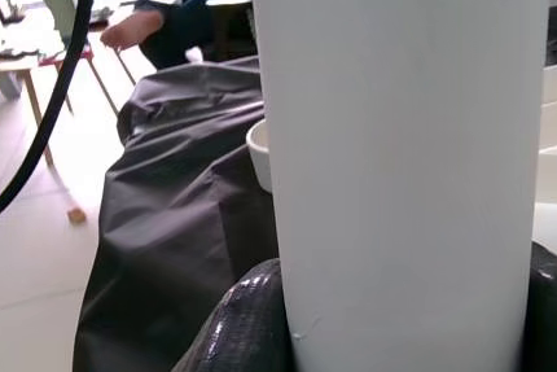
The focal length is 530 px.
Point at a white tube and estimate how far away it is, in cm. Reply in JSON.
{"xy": [403, 33], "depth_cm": 5.6}
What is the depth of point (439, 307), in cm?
6.3
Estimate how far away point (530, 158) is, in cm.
6.4
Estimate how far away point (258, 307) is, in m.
0.071
